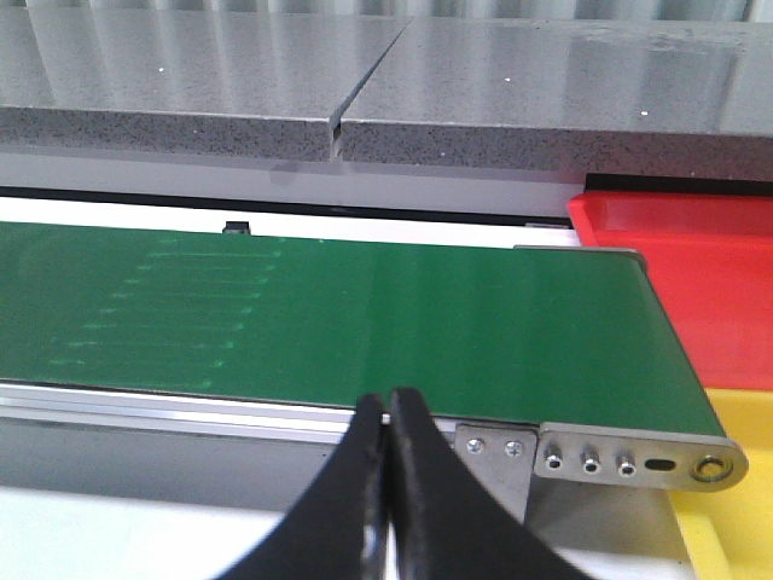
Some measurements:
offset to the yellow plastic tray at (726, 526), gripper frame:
Right: 16.1 cm / down: 14.2 cm / forward: 13.0 cm
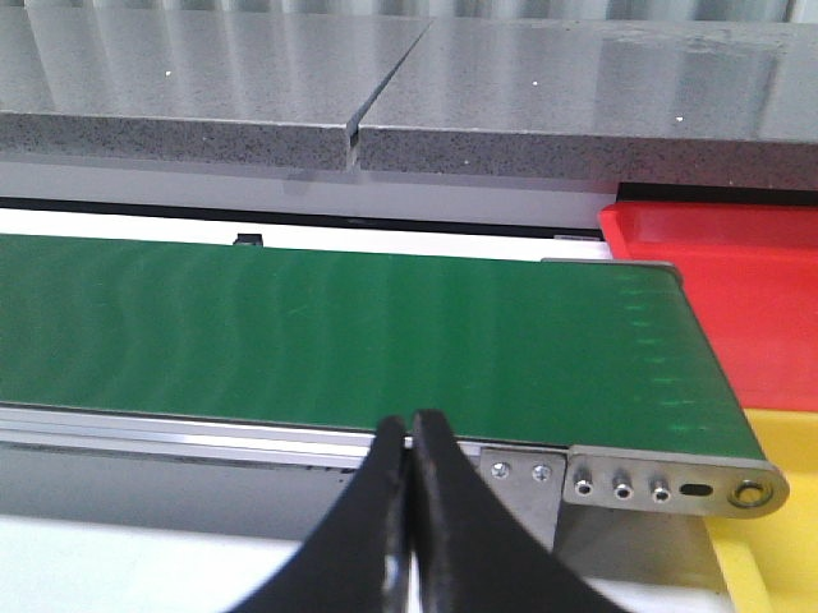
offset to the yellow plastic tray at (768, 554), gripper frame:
Right: 16.1 cm / down: 14.1 cm / forward: 13.0 cm
